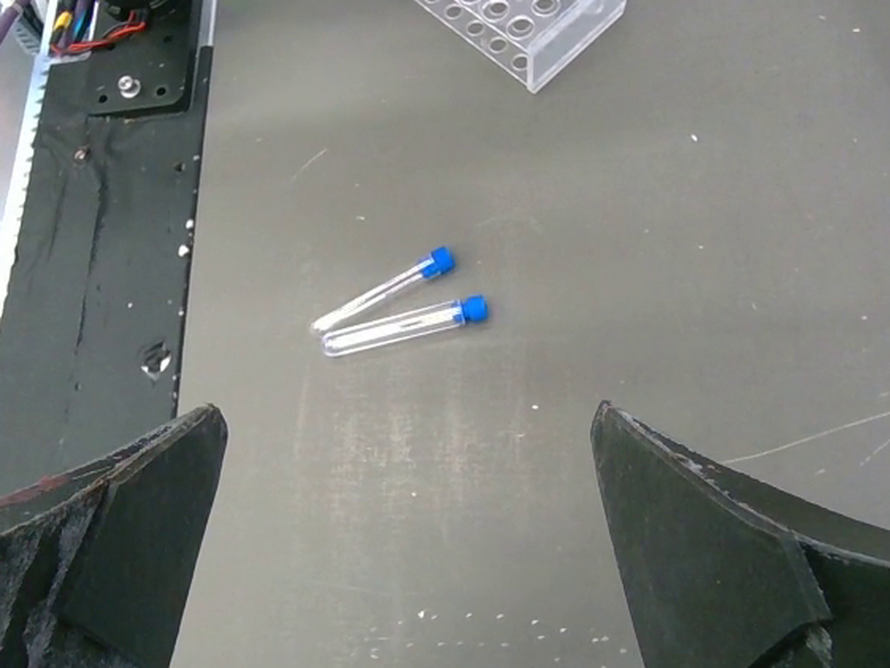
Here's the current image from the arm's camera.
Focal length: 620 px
Q1. Are the gripper and the blue-capped test tube at (x=440, y=261) aligned to within 3.9 cm?
1) No 2) Yes
A1. 1)

Q2. How far past the fingertips, in the pointing direction, is the blue-capped test tube at (x=440, y=261)?
1) 46.0 cm 2) 16.0 cm 3) 9.4 cm 4) 27.1 cm
A2. 2)

